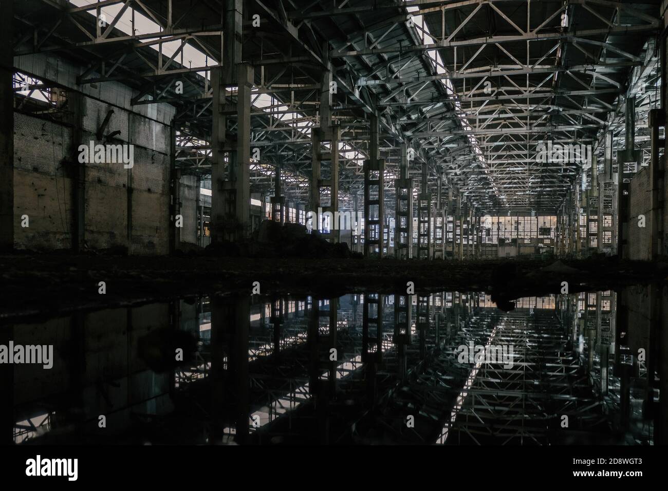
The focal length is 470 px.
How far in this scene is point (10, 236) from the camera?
10.5 m

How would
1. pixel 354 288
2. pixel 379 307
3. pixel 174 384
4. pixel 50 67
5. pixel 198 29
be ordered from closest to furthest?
pixel 174 384 < pixel 379 307 < pixel 354 288 < pixel 198 29 < pixel 50 67

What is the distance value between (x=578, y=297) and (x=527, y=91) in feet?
55.7

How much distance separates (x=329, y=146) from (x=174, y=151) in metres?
14.0

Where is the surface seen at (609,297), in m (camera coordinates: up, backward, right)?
(-0.78, -7.11, 4.18)

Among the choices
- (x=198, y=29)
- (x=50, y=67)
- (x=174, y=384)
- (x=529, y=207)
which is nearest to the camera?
(x=174, y=384)

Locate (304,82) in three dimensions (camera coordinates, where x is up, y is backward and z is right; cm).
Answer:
(783, -2248, -142)

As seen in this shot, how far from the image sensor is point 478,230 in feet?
213

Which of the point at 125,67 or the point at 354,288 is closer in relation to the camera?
the point at 354,288

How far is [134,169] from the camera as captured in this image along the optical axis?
73.8ft

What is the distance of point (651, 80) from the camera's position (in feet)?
59.3

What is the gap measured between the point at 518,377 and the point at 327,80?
710 inches

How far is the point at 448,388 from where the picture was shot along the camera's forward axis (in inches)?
91.0

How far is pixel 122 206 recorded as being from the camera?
2158cm

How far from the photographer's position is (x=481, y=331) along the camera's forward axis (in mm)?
4086

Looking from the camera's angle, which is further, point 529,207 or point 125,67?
point 529,207

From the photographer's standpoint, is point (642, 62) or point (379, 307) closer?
point (379, 307)

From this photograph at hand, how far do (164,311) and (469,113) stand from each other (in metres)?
24.7

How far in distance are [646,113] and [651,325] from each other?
80.4 ft

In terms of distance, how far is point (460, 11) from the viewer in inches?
695

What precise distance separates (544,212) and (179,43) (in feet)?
233

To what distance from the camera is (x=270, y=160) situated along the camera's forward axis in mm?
36438
